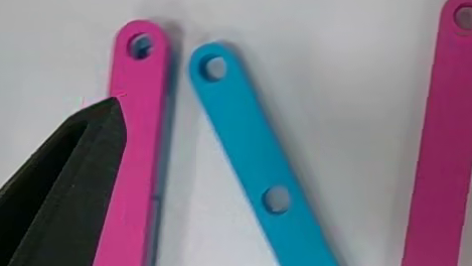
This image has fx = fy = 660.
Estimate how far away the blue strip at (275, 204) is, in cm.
22.0
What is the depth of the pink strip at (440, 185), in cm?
20.4
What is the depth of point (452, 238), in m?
0.21
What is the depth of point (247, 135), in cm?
22.3
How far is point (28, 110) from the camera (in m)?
0.24
